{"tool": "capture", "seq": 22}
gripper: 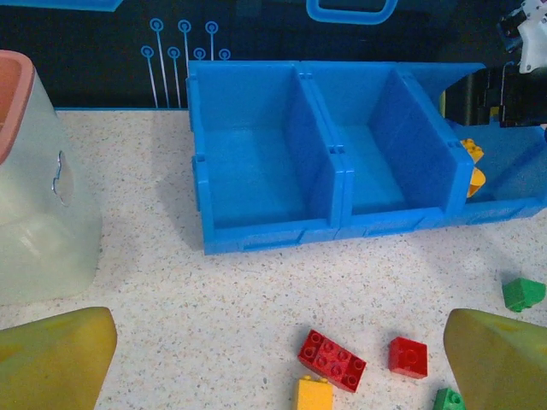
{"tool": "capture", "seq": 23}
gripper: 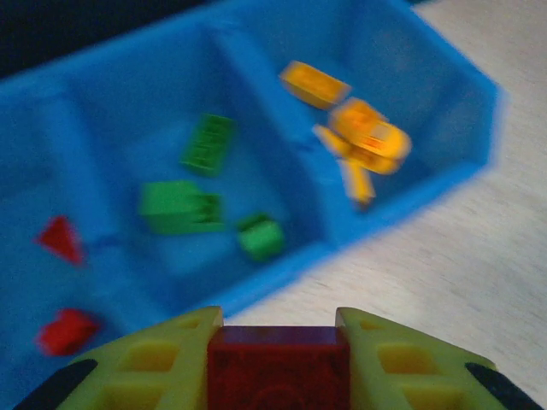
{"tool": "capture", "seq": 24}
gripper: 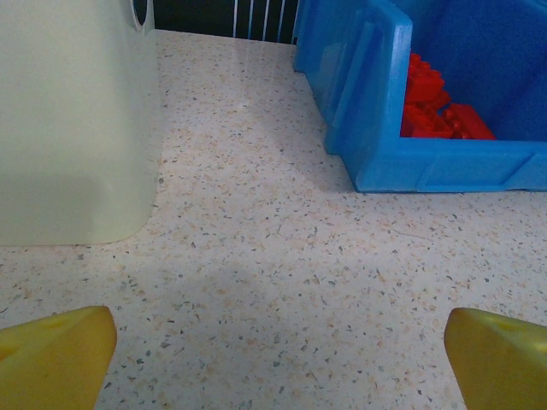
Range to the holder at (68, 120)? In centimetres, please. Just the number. 12.3
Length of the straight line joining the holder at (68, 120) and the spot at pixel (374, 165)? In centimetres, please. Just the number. 16.1
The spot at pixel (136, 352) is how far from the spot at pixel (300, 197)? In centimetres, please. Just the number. 13.6
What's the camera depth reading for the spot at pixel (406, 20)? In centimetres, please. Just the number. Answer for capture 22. 49.4
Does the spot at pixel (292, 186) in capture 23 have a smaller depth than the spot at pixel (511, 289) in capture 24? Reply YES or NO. NO
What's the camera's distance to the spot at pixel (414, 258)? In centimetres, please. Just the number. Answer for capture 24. 21.2
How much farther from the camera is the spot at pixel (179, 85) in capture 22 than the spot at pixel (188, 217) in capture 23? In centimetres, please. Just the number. 23.9
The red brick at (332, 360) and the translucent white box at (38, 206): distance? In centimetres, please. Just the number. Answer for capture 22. 29.1
